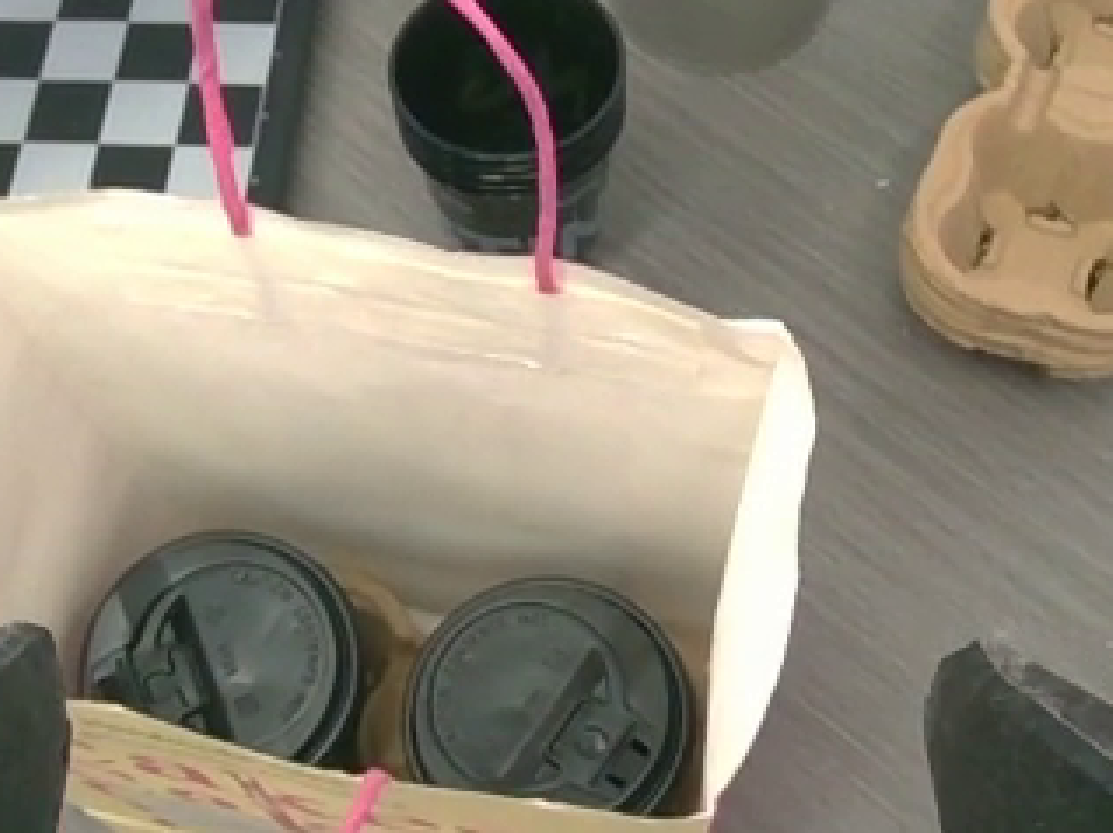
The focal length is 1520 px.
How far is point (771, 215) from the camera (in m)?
0.670
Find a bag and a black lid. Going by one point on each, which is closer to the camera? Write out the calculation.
Bag: pixel (113, 376), depth ≈ 41.8 cm
Black lid: pixel (229, 656), depth ≈ 47.1 cm
Depths: 41.8 < 47.1
Closer: bag
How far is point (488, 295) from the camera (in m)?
0.356
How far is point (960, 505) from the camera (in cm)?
60.5
